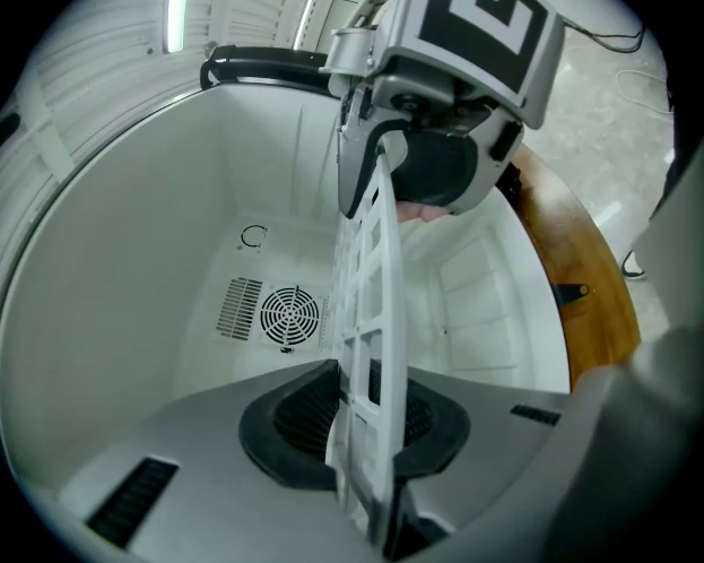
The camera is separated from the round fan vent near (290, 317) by 239 millimeters.
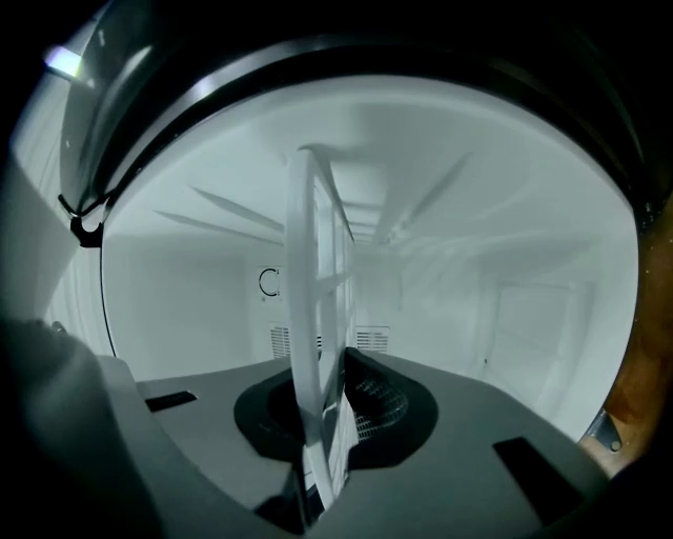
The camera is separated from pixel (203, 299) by 173 millimeters.
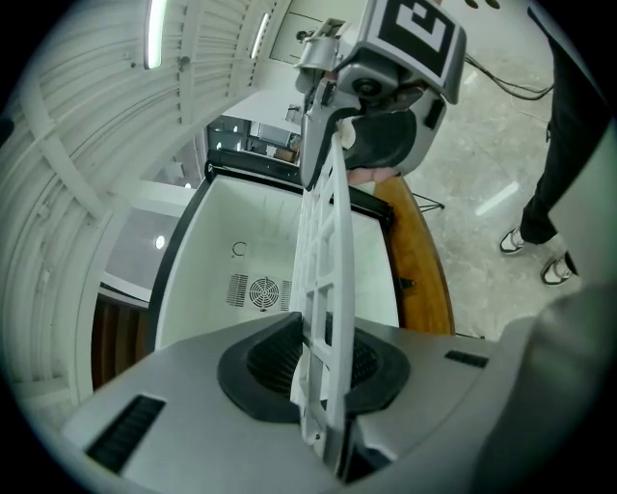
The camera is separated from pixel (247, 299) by 378 millimeters.
